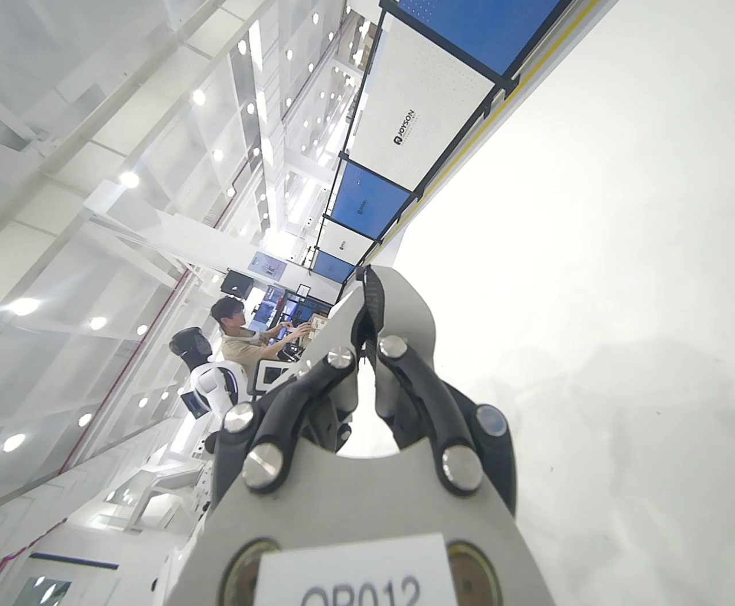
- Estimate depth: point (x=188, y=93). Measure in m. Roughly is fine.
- About 4.04 m from the camera.
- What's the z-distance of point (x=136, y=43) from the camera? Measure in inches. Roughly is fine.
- Approximately 142 in.
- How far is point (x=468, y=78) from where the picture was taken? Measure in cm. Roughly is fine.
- Close to 199 cm.
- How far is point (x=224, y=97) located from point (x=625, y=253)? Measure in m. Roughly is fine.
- Roughly 6.30 m in a straight line.
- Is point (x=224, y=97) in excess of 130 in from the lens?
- Yep.
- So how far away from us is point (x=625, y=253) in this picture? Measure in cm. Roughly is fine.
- 16 cm.
